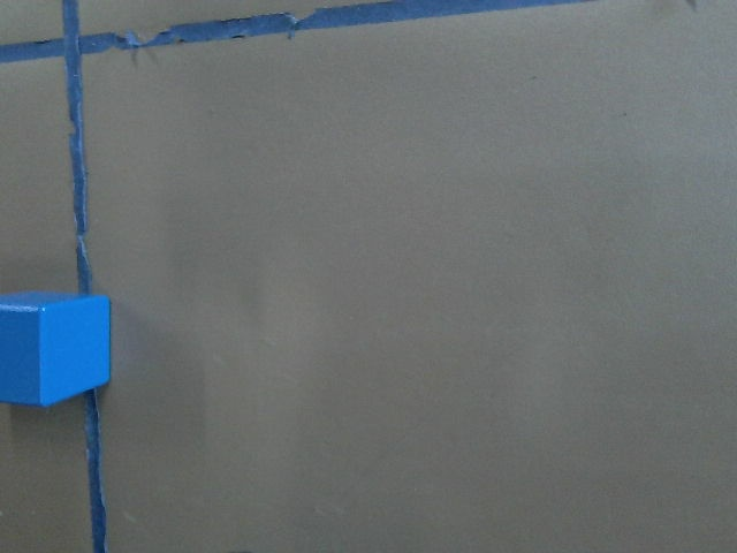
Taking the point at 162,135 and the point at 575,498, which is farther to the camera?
the point at 162,135

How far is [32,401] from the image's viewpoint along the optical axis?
25.3 centimetres

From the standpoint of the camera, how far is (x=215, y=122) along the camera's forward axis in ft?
0.93

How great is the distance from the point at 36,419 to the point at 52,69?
0.20m

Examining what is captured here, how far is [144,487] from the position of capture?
0.993 feet

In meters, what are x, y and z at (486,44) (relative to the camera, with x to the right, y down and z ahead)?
(0.057, -0.112, 0.257)

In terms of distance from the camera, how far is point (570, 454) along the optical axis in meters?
0.26

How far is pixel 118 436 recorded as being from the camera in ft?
1.00

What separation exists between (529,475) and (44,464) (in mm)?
276

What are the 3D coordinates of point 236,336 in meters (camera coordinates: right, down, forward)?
(-0.072, 0.034, 0.288)

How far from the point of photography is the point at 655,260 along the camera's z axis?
25.1 cm

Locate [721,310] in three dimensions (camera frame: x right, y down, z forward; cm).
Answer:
(16.5, 1.7, 24.8)

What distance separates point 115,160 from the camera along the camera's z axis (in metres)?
0.29

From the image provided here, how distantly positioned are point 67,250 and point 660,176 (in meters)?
0.31

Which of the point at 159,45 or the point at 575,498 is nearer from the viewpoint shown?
the point at 575,498

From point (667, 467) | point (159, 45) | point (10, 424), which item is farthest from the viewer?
point (10, 424)

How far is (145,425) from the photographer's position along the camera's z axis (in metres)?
0.30

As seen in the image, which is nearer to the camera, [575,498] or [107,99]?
[575,498]

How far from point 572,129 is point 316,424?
0.648ft

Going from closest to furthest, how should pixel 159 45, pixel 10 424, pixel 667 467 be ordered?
pixel 667 467 → pixel 159 45 → pixel 10 424

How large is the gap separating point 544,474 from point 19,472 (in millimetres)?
302

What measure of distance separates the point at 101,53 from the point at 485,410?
0.28m

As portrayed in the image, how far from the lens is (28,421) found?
0.31 m
